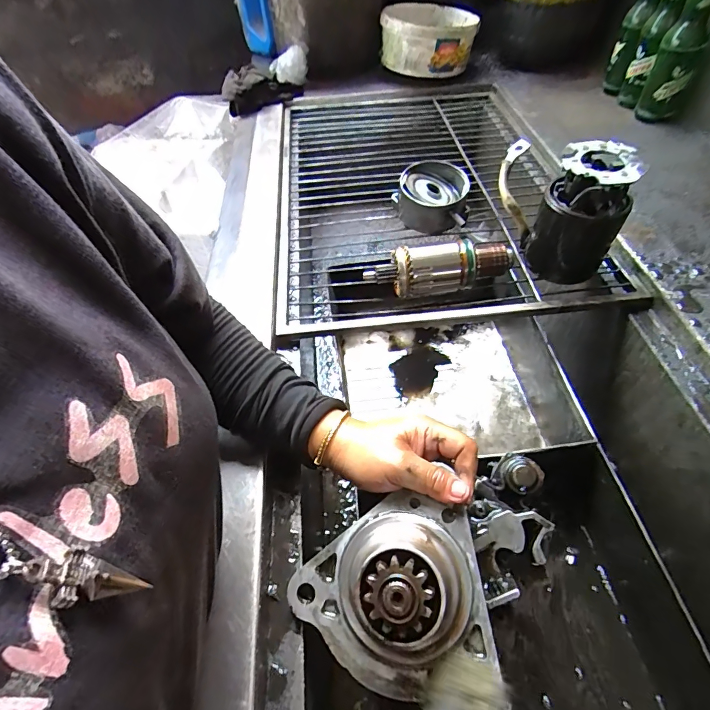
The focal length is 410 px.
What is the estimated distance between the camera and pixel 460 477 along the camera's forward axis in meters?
0.301

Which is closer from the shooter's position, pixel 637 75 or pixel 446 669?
pixel 446 669

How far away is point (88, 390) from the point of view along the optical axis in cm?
15.8

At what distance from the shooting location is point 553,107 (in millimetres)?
769

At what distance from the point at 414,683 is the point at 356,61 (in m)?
1.054

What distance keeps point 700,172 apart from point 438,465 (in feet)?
1.955

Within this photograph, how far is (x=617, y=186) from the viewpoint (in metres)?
0.388

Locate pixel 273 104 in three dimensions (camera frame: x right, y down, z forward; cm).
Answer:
(-16.6, -50.8, 82.1)

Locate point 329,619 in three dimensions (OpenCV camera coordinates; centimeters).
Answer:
(-1.9, 18.9, 29.0)

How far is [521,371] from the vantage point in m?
0.616

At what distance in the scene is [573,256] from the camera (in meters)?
0.492

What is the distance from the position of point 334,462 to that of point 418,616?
119mm

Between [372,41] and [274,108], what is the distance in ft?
0.857

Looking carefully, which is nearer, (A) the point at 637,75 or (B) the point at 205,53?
(A) the point at 637,75

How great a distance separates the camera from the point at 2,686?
0.114 m

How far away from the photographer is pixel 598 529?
0.452 m

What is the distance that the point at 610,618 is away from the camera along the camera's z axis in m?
0.423

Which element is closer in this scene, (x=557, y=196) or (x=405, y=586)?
(x=405, y=586)

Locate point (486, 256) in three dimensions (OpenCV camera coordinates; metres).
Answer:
(0.151, -0.113, 0.464)

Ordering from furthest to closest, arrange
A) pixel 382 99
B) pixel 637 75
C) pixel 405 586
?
pixel 382 99 > pixel 637 75 > pixel 405 586

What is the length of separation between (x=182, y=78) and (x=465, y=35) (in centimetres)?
109.5

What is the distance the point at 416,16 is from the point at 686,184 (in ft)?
2.281

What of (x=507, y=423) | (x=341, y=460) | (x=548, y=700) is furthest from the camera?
(x=507, y=423)
